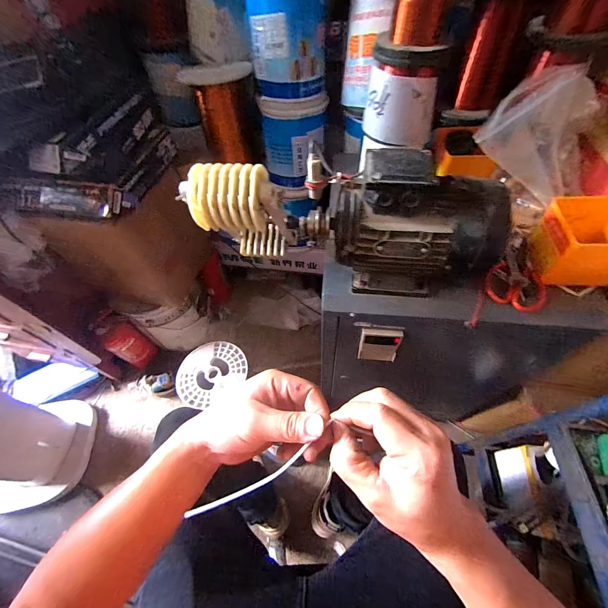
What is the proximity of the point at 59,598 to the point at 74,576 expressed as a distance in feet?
0.054

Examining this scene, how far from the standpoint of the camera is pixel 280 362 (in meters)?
1.159

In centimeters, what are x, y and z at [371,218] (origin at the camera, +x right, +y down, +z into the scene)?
(9.0, -11.5, 37.9)

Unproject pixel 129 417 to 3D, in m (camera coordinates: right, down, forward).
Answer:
(-0.590, 0.384, 0.960)

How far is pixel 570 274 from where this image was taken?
18.33 inches

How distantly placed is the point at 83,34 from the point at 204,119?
30.1cm

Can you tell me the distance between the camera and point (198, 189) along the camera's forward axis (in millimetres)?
333

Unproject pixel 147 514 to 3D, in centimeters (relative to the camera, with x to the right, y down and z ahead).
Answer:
(-13.8, 18.6, 25.1)

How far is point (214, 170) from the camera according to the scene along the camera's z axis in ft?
1.088

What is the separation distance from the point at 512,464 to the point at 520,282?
497mm

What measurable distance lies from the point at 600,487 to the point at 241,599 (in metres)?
0.586

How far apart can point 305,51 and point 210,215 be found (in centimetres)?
49.8

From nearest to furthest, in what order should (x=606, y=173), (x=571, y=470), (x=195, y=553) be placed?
1. (x=195, y=553)
2. (x=606, y=173)
3. (x=571, y=470)

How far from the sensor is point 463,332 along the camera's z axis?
856 mm

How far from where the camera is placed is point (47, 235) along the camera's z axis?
2.062ft

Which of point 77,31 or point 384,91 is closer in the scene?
point 384,91

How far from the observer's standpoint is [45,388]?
3.147ft

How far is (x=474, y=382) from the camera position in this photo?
2.669ft

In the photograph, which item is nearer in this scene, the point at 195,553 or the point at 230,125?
the point at 195,553

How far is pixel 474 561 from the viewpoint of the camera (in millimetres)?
194

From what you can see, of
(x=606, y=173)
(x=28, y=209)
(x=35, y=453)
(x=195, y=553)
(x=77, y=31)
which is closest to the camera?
(x=195, y=553)

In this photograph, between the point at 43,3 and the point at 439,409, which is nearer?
the point at 43,3

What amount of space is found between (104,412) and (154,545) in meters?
0.875
